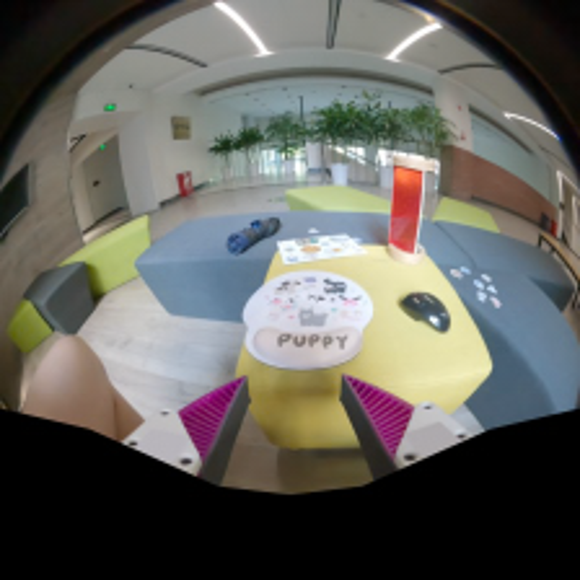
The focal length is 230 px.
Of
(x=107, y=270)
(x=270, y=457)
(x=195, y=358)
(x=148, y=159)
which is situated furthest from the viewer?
(x=148, y=159)

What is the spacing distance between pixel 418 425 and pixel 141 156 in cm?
524.8

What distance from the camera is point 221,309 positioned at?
92.2 cm

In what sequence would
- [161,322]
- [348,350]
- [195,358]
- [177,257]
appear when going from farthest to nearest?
[161,322], [195,358], [177,257], [348,350]

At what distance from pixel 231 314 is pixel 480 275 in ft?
3.11

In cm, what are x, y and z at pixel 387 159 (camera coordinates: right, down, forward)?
(207.7, -279.7, 395.3)

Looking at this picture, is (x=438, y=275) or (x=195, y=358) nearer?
(x=438, y=275)

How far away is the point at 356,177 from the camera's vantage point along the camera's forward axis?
4493 millimetres

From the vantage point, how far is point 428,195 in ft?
11.53

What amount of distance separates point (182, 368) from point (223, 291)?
1.177 feet

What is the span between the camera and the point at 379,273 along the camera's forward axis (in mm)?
465

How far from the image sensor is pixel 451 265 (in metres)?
0.57

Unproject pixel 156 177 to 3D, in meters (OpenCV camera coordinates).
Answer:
(-2.783, -2.332, 3.667)

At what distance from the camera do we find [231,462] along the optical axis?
0.49 m

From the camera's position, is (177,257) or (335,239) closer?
(335,239)

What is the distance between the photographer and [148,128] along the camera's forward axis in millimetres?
2949

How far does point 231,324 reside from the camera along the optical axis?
3.231 feet

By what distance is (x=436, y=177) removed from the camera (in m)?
3.67

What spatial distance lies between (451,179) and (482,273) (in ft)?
15.31

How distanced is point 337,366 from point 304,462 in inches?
16.84

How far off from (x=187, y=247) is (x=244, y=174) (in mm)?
5968

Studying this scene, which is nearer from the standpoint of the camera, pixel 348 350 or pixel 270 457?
pixel 348 350

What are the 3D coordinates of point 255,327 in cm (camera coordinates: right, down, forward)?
(-5.6, 6.0, 35.4)
